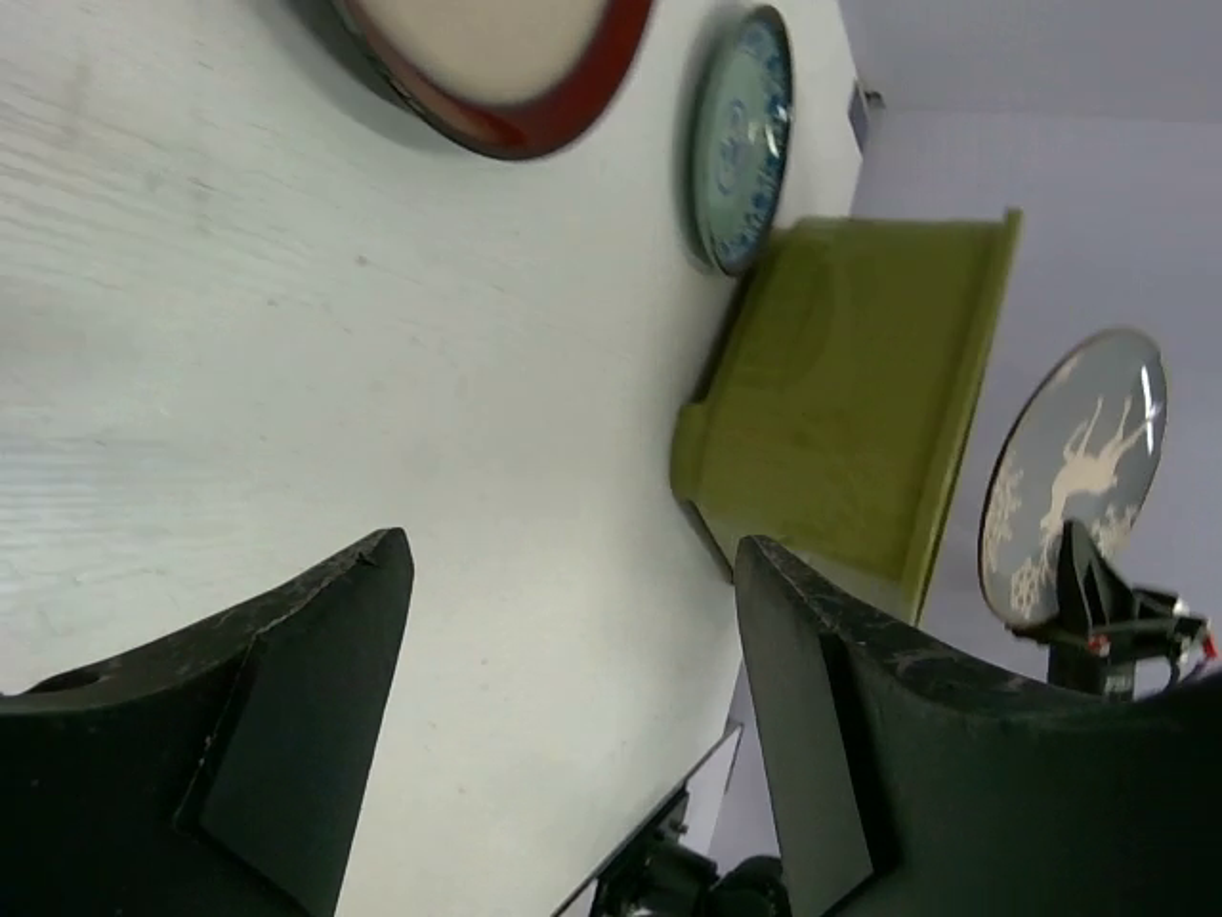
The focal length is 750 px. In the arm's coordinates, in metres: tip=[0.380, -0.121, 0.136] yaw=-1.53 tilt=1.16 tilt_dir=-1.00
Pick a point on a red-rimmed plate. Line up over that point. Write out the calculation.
Red-rimmed plate: pixel (541, 123)
Where the gripper would land: (200, 453)
Offset right in the image ≈ 0.136 m
Offset up in the image ≈ 0.082 m
Image right, in the arm's axes = (cos(yaw), sin(yaw)) = (cos(-1.53), sin(-1.53)) = (0.041, -0.999)
Image up, in the arm's axes = (-sin(yaw), cos(yaw)) = (0.999, 0.041)
Move = offset right × image right + offset up × image up = 0.136 × (0.041, -0.999) + 0.082 × (0.999, 0.041) = (0.087, -0.133) m
New position = tip + move = (0.380, -0.121) + (0.087, -0.133) = (0.467, -0.254) m
Length of the move = √(0.087² + (-0.133)²) = 0.159 m
Lined up to begin with (within 0.02 m)? 0.159 ≥ 0.02, so no
